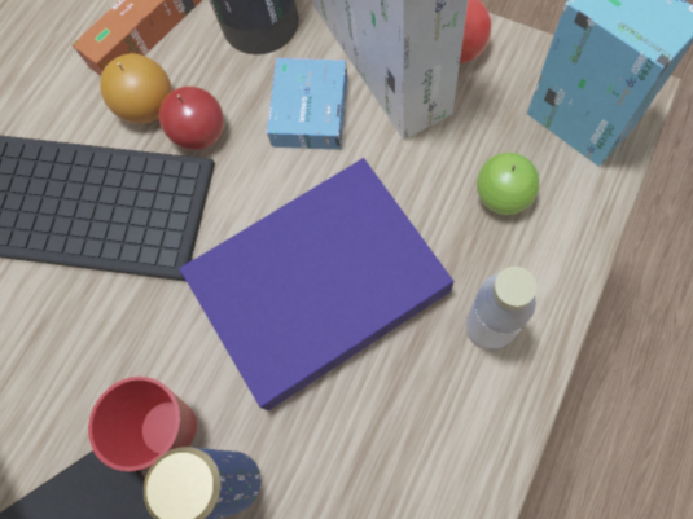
Question: The can at (200, 485) or the cup at (139, 423), farther from camera?
(A) the can
(B) the cup
Answer: B

Question: The point at (305, 127) or the box at (612, 58), farther from camera?
(A) the point at (305, 127)
(B) the box at (612, 58)
Answer: A

Question: The point at (421, 285) or the point at (295, 8), farther from camera?
(A) the point at (295, 8)
(B) the point at (421, 285)
Answer: A

Question: The point at (387, 254) or the point at (277, 66), farther from camera?
(A) the point at (277, 66)
(B) the point at (387, 254)
Answer: A

Question: Please estimate how far the point at (421, 285) lies from the cup at (139, 423).
(A) 474 mm
(B) 284 mm
Answer: B

Question: Find out if the point at (121, 95) is farther than 800 mm from the camera
(A) Yes
(B) No
Answer: B

Question: Along the viewing direction, how far away is the point at (425, 256)?
(A) 555 mm
(B) 907 mm
Answer: A

